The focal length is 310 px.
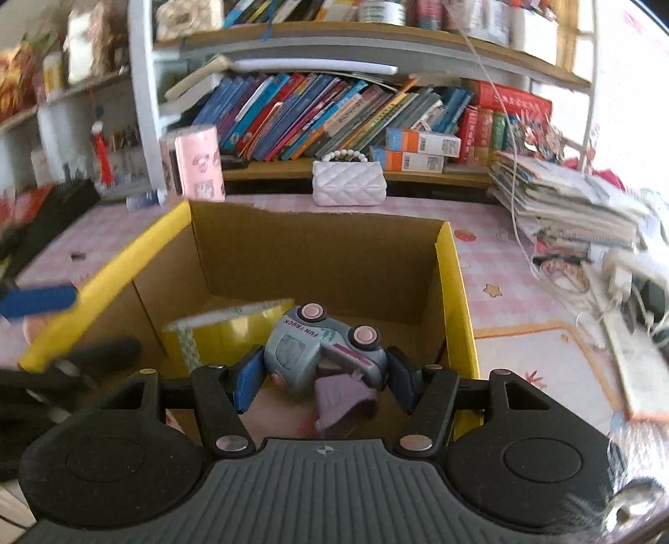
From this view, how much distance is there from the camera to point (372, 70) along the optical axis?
501 mm

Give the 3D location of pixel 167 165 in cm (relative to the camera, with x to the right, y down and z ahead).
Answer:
(-20.4, -14.7, 35.7)

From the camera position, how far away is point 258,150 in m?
0.61

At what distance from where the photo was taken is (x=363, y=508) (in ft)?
0.13

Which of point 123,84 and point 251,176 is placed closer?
point 251,176

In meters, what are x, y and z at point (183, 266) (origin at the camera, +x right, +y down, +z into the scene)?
(-0.134, -0.011, 0.281)

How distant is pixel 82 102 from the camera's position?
63.5 cm

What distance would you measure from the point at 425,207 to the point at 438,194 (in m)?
0.09

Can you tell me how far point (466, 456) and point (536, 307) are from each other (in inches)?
14.08

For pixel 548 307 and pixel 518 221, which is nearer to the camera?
pixel 548 307

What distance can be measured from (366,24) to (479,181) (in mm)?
380

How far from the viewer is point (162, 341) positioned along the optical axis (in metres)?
0.26

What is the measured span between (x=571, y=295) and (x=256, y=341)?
0.41m

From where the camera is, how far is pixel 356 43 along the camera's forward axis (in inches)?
19.67

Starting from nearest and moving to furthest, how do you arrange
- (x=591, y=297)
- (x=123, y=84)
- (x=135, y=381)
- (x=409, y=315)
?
(x=135, y=381)
(x=409, y=315)
(x=591, y=297)
(x=123, y=84)

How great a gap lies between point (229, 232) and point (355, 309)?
0.14 metres

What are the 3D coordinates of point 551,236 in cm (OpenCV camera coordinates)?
(37.1, -6.7, 40.4)

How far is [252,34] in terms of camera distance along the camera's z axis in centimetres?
42.7

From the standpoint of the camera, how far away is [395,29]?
0.40m

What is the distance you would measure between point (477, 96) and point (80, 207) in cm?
92.9

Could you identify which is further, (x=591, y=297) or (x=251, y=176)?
(x=251, y=176)

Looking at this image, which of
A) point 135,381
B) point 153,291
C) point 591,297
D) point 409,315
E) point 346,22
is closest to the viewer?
point 135,381

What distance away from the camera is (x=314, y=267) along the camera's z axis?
0.28 m
